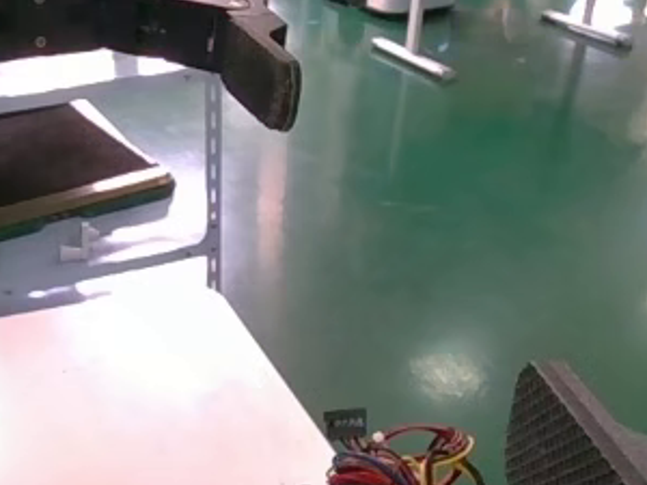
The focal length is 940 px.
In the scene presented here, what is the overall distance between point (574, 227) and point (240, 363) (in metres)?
1.935

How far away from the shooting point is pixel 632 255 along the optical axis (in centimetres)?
268.1

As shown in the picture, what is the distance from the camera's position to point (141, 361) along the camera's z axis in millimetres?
1024

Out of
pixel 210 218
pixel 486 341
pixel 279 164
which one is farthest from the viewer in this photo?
pixel 279 164

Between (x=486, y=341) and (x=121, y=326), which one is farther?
(x=486, y=341)

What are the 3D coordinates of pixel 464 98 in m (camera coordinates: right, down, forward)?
(0.497, -0.524, 3.700)

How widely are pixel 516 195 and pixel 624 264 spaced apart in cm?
44.4

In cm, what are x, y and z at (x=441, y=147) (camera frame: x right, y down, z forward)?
(36.6, -30.4, 326.0)

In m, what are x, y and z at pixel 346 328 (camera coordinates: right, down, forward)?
(0.047, 0.208, 2.293)

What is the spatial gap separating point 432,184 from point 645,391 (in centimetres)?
105.5

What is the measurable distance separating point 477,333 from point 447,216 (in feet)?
1.991

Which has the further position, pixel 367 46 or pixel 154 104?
pixel 367 46

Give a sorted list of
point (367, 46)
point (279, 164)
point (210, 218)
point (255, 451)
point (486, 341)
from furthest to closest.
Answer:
1. point (367, 46)
2. point (279, 164)
3. point (486, 341)
4. point (210, 218)
5. point (255, 451)

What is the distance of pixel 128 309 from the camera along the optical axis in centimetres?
111.7

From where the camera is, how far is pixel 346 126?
3415 mm

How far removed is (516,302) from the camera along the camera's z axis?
96.17 inches

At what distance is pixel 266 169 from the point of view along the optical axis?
121.05 inches

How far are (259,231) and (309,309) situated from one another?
417 mm

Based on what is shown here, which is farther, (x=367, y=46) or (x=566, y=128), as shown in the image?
(x=367, y=46)

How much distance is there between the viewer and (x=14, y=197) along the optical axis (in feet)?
5.856

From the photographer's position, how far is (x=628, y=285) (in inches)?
100.10

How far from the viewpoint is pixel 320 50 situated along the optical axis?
13.616ft

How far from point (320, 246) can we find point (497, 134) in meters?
1.009
